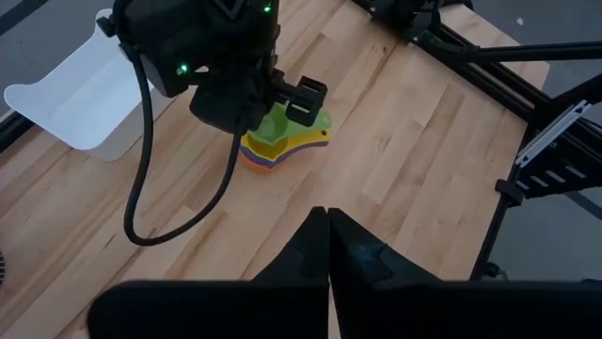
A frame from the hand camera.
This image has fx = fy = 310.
1. I'm trying to tell which is farther from the camera, the surface at (x=466, y=93) or the surface at (x=518, y=247).
The surface at (x=518, y=247)
2. distance camera the surface at (x=306, y=135)
[centimetres]
Roughly 46.8 centimetres
3. What distance separates the surface at (x=567, y=220) from the camera? [centimetres]
Roughly 155.1 centimetres
4. please estimate depth for the surface at (x=295, y=15)
[centimetres]
Roughly 61.0 centimetres
5. Compare the surface at (x=491, y=46) with the surface at (x=228, y=55): which one is closer to the camera?
The surface at (x=228, y=55)
6. Distance of the surface at (x=491, y=46) relative to the surface at (x=518, y=247)? [centimetres]
Roughly 116.9 centimetres
